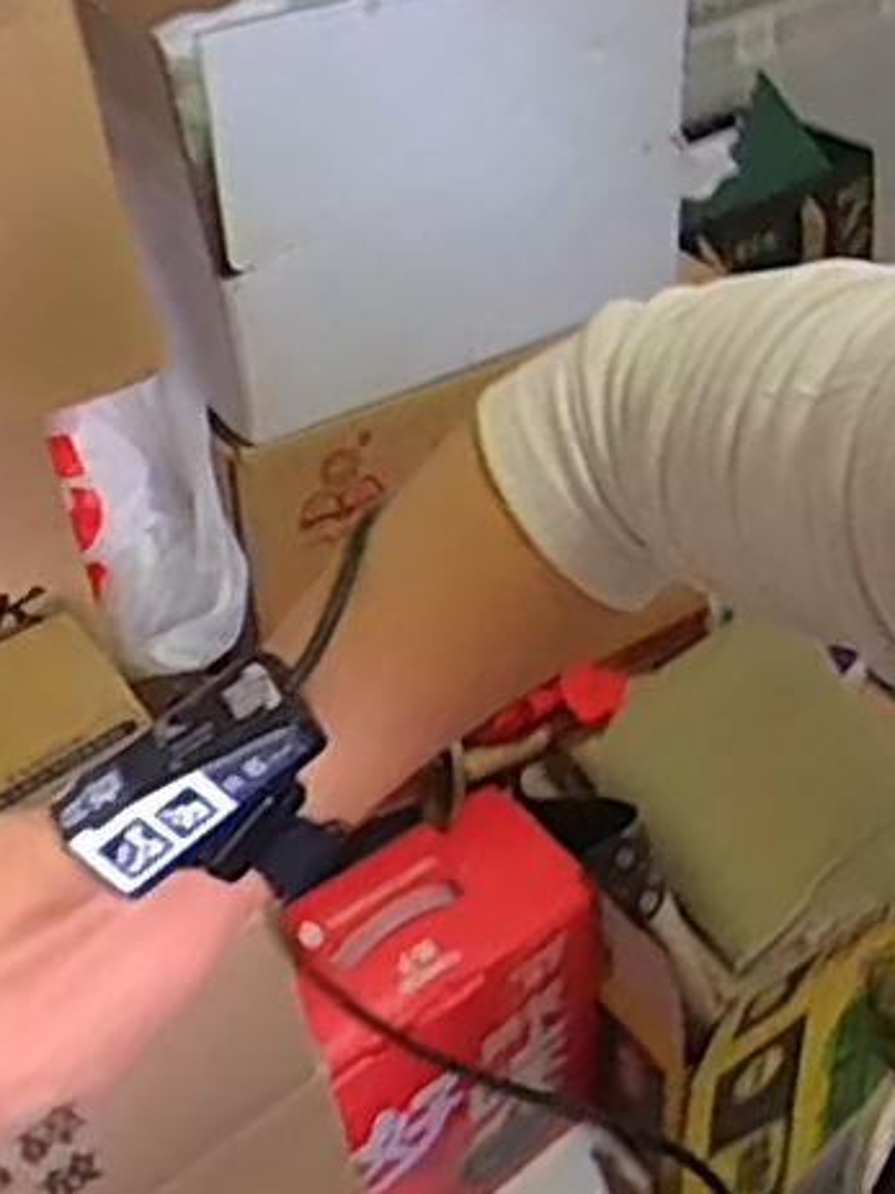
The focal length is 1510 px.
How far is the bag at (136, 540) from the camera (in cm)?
96.9
